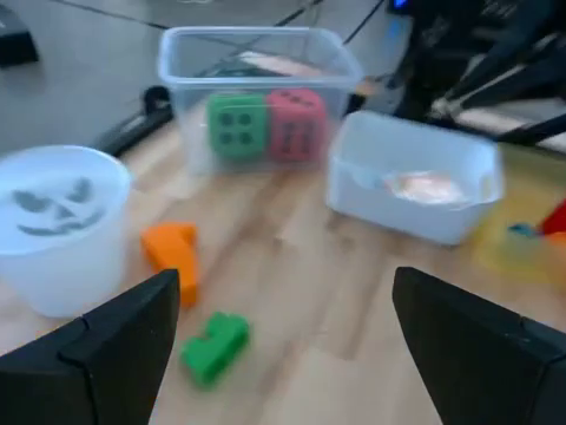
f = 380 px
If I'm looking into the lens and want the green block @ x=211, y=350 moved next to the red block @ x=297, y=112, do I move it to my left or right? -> Left.
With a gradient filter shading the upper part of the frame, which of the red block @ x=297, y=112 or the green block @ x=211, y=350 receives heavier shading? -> The red block.
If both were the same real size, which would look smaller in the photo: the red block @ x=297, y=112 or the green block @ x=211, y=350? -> The red block.
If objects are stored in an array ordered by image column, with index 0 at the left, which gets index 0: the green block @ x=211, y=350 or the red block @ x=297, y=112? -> The green block.
